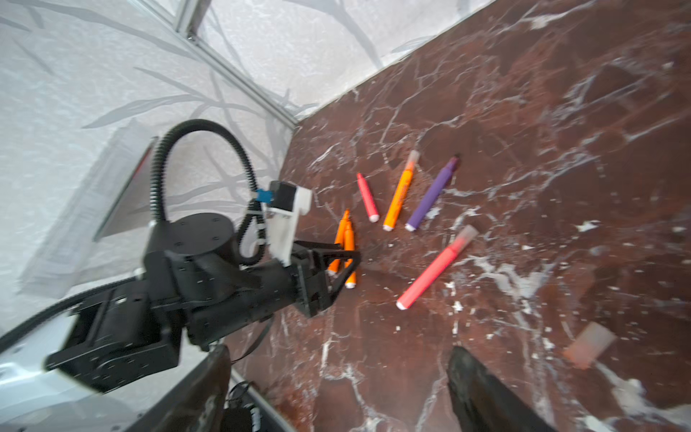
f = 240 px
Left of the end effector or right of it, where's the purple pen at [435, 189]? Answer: right
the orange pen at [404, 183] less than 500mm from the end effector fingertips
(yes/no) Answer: yes
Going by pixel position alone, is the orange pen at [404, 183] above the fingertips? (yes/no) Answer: yes
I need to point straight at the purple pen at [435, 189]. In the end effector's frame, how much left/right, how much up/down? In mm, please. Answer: 147mm to the right, then 37mm down
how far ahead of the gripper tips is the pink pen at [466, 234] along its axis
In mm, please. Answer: 194mm
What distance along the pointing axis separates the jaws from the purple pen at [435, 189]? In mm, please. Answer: 268mm
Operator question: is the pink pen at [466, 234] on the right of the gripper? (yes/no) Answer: yes
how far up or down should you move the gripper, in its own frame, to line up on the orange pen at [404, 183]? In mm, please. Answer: 45mm down
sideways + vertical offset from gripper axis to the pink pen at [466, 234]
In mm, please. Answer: 163mm to the right, then 64mm down
